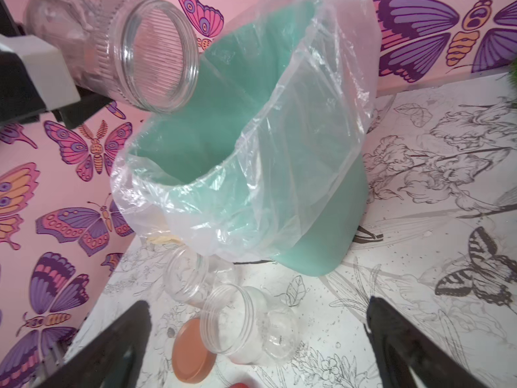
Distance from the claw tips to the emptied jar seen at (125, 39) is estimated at 18.6 cm.
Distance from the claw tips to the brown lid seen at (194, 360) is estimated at 34.0 cm.
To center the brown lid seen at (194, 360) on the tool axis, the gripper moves 10.1 cm to the left and 29.5 cm down.
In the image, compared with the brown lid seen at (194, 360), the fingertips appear higher.
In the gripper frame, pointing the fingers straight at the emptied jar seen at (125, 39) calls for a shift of 9.5 cm to the left and 10.4 cm up.
